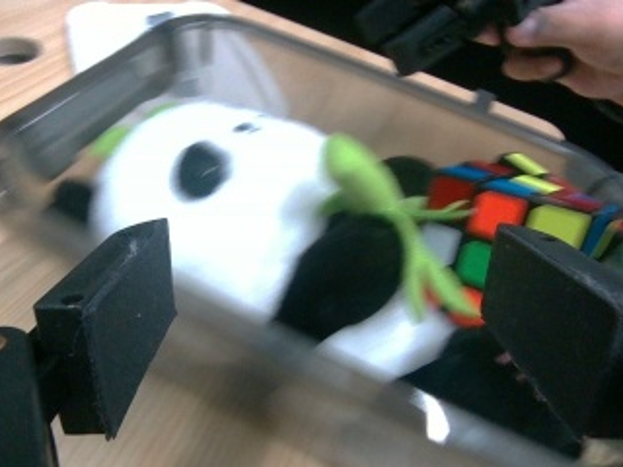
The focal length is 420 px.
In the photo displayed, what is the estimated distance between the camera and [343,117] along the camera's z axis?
24.1cm

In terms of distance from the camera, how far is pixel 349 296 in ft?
0.511

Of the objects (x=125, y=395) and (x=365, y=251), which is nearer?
(x=125, y=395)

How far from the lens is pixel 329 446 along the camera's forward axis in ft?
0.722

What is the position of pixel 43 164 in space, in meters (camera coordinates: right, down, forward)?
(-0.104, -0.027, 0.158)

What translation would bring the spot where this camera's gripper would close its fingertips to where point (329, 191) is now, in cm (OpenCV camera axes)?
(0.4, -2.5, 5.9)

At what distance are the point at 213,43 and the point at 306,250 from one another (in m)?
0.133

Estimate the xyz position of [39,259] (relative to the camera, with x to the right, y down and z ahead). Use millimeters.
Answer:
(-168, 16, 251)

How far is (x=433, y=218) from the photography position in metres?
0.170

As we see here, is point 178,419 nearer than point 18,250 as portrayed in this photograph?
Yes

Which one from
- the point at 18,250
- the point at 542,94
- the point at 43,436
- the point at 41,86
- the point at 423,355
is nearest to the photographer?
the point at 43,436

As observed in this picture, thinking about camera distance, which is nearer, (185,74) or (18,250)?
(185,74)

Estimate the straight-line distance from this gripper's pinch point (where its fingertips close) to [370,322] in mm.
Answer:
52

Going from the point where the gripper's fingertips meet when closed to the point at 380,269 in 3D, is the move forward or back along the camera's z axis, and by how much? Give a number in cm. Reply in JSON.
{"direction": "forward", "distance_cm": 4.3}

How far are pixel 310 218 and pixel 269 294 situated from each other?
0.034m

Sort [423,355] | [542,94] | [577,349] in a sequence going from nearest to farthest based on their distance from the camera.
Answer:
[577,349]
[423,355]
[542,94]

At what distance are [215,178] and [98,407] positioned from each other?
114mm

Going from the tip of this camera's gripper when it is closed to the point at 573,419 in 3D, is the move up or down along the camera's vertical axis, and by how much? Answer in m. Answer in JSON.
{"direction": "down", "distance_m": 0.024}

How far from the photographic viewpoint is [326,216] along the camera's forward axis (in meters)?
0.170

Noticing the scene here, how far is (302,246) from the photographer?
0.540 feet

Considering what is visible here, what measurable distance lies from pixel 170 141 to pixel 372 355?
118 mm

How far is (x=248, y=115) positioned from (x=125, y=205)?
6.8 cm

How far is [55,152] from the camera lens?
0.531ft

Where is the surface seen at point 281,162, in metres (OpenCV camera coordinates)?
(-0.013, -0.030, 0.176)

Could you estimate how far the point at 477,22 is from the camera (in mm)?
234

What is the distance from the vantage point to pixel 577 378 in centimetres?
7.2

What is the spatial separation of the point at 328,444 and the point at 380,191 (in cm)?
14.2
